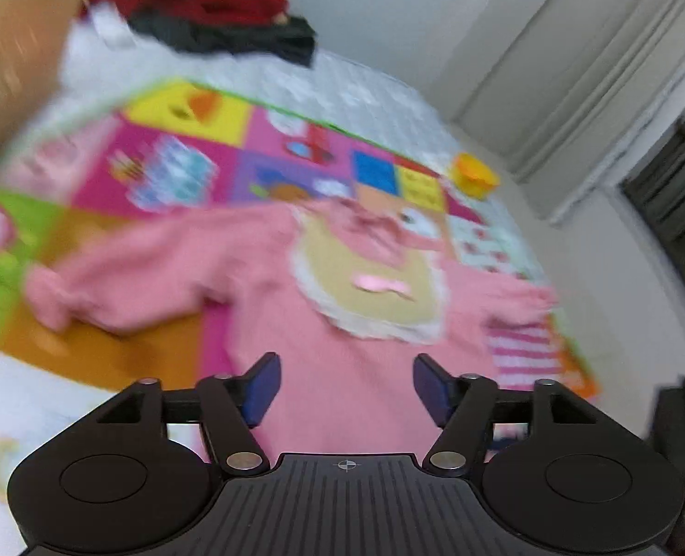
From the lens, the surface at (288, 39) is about 820 millimeters away.
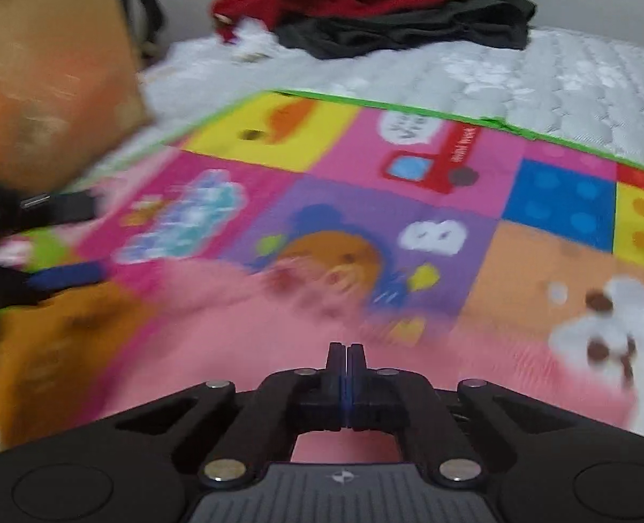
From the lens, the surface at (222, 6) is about 892 millimeters away.
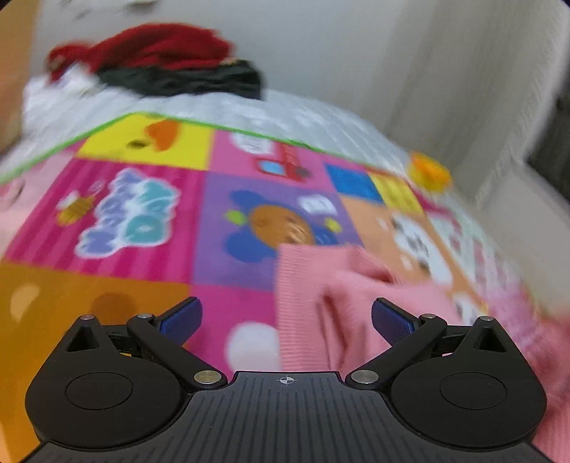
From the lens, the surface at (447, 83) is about 1177 millimeters away.
